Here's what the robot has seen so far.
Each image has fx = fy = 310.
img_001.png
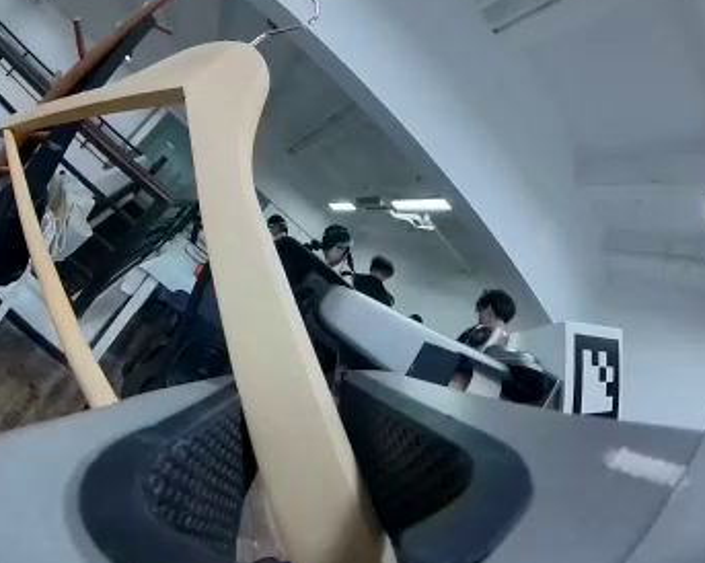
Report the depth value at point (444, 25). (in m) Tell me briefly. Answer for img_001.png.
Point (444, 25) appears at a camera distance of 1.702 m.
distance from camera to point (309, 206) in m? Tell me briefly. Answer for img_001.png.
Seen from the camera, point (309, 206) lies at a depth of 5.819 m.
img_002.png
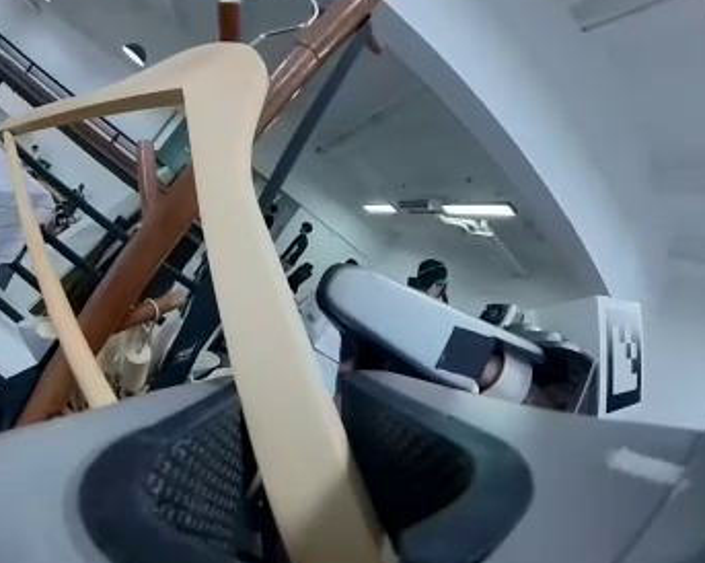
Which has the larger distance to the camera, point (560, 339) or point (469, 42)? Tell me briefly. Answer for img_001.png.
For point (560, 339) versus point (469, 42), the deeper object is point (469, 42).
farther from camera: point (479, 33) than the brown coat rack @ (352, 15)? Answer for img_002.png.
Yep.
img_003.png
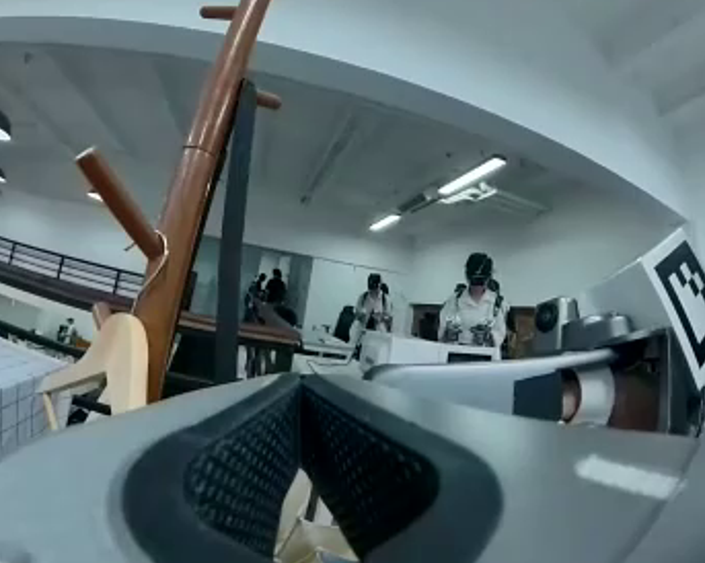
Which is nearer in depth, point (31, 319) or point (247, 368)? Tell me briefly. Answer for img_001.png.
Weighing point (31, 319) against point (247, 368) for camera distance, the nearer is point (247, 368).
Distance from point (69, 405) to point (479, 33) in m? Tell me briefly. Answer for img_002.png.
The actual distance between point (479, 33) and point (69, 405) is close to 1.928 m.
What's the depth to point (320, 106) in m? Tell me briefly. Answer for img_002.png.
The camera is separated from point (320, 106) by 0.251 m.
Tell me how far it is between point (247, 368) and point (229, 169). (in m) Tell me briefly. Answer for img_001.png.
Measured point to point, point (247, 368) and point (229, 169) are 0.077 m apart.
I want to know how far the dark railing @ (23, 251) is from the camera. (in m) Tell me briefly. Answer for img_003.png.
Relative to the camera, the dark railing @ (23, 251) sits at a depth of 3.770 m.
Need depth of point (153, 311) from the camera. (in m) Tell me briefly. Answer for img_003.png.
The range from the camera to point (153, 311) is 0.194 m.
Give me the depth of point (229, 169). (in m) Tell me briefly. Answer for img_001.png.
From the lens, point (229, 169) is about 0.112 m away.
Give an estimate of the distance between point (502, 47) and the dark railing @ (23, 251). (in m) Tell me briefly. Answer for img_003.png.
The distance separating point (502, 47) and the dark railing @ (23, 251) is roughly 7.364 m.
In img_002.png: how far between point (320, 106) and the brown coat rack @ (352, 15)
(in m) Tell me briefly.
Measured point to point, point (320, 106) and the brown coat rack @ (352, 15) are 0.093 m apart.
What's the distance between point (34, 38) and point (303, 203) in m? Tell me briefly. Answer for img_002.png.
Point (34, 38) and point (303, 203) are 6.129 m apart.
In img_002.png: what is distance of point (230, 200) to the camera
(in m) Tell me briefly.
The z-distance from the camera to point (230, 200) is 0.100 m.
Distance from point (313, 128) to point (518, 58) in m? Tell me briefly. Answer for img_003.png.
Measured point to point, point (518, 58) and point (313, 128) are 2.655 m apart.
